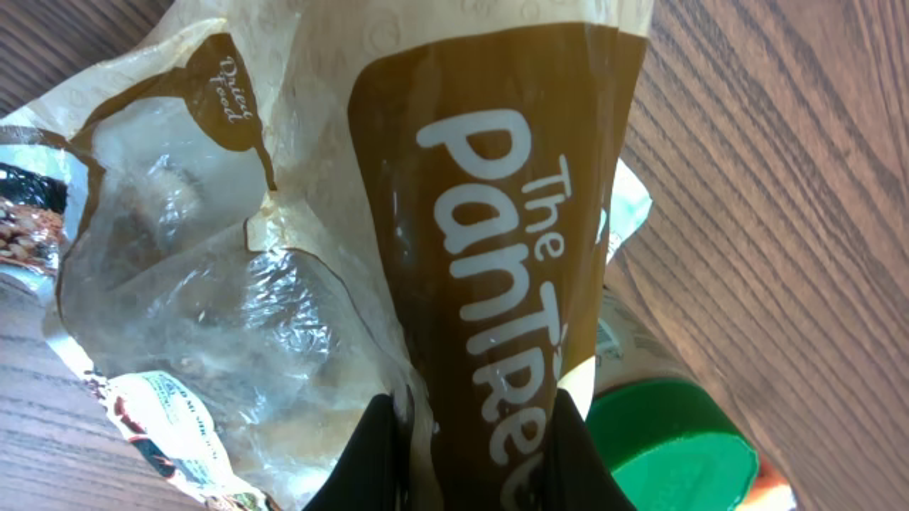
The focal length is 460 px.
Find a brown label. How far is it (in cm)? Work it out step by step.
Position in the image: (487, 114)
Edges: (433, 454), (504, 31)
Size in pixels = sqrt((504 - 433)**2 + (454 - 31)**2) = 429 px
Actual size ~ 5.9 cm
Depth = focal length * actual size / size in pixels = 460 * 5.9 / 429 = 6.3 cm
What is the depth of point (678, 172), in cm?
18.7
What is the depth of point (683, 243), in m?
0.206
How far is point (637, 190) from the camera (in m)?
0.171
